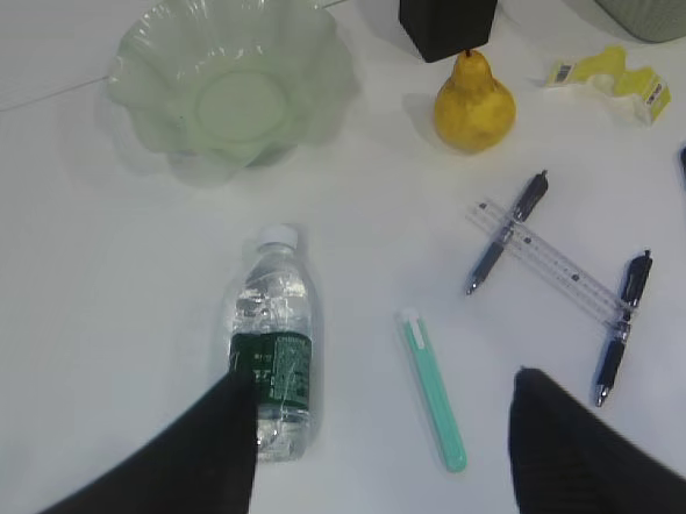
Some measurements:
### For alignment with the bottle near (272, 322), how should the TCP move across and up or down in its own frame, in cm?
left 7.7 cm / down 11.8 cm

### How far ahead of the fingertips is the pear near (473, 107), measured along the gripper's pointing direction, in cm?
roughly 41.3 cm

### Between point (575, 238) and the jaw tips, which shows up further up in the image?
point (575, 238)

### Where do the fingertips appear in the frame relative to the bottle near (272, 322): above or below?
below

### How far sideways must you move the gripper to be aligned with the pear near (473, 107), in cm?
right 8.3 cm

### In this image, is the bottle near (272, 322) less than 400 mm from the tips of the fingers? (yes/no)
yes

